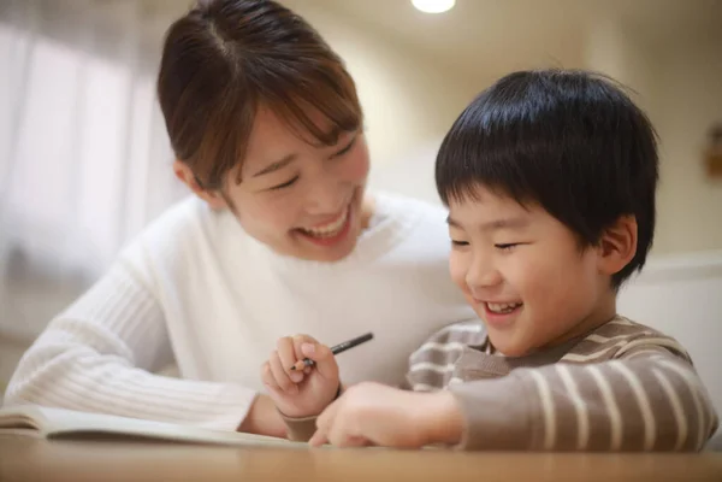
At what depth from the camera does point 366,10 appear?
4.58ft

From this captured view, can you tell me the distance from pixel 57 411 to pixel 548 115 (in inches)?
23.7

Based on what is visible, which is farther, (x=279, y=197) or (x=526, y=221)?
(x=279, y=197)

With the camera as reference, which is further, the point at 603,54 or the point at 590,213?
the point at 603,54

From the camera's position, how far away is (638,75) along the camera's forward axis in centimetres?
194

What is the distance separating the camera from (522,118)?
70 centimetres

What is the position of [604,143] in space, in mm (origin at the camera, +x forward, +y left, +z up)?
(688, -271, 108)

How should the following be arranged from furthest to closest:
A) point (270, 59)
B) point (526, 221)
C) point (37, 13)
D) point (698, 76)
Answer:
1. point (698, 76)
2. point (37, 13)
3. point (270, 59)
4. point (526, 221)

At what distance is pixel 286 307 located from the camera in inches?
40.8

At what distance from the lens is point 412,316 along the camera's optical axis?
1.00 m

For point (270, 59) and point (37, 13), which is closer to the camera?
point (270, 59)

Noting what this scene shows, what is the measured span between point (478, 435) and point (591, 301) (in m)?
0.31

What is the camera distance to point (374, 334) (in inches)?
39.4

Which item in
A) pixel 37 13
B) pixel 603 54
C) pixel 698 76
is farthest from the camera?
pixel 698 76

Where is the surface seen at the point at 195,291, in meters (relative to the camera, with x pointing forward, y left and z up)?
(1.08, 0.29, -0.09)

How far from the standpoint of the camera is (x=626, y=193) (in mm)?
693

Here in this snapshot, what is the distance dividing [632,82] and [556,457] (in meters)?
1.74

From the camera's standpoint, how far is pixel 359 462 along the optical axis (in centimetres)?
39

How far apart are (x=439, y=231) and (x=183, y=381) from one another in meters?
0.48

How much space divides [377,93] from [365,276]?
1.91 feet

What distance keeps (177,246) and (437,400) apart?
0.71m

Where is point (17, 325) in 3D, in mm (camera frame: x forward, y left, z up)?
(1261, 699, -173)

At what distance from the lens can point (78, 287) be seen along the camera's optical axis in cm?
137
